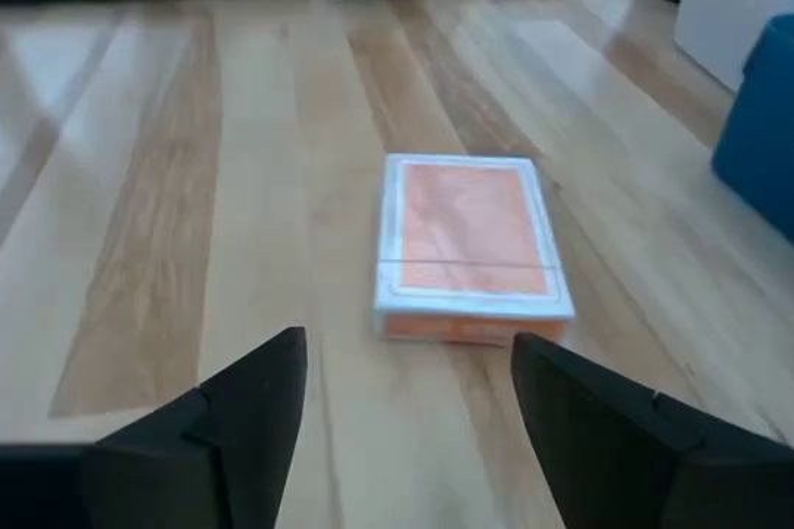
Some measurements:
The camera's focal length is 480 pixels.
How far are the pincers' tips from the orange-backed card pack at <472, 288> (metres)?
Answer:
0.063 metres
